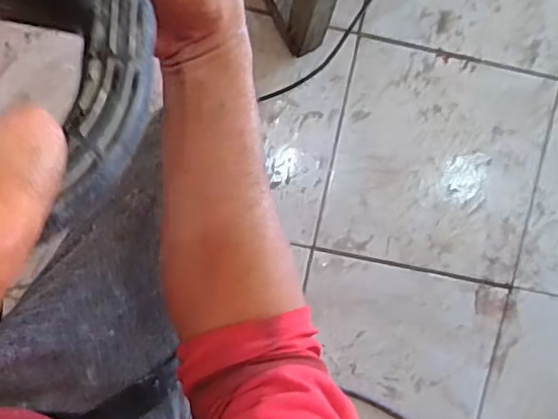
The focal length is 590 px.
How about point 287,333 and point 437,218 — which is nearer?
point 287,333

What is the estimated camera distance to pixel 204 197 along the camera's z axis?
1.254ft

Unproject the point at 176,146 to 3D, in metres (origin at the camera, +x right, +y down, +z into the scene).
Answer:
(-0.068, -0.039, 0.383)

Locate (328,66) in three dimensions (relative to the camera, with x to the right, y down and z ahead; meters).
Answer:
(0.060, -0.188, 0.857)

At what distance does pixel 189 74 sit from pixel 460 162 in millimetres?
609

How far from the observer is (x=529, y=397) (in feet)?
3.005

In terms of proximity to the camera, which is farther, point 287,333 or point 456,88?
point 456,88

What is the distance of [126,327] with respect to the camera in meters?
0.488

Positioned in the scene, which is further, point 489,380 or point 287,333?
point 489,380

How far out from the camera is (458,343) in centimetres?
88.5

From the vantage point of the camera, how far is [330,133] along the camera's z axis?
864 mm

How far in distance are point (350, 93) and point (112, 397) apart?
557mm

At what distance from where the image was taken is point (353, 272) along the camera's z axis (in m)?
0.863

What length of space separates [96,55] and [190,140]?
14.8cm

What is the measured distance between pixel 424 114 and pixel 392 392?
398 mm

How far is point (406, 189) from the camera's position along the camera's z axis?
2.902ft

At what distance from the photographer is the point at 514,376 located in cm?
91.4

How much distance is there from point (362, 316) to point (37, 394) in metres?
0.519

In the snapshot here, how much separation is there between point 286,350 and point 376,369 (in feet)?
1.709

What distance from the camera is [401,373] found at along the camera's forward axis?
2.878 ft

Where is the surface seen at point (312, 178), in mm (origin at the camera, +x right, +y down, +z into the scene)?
(42, -38, 855)
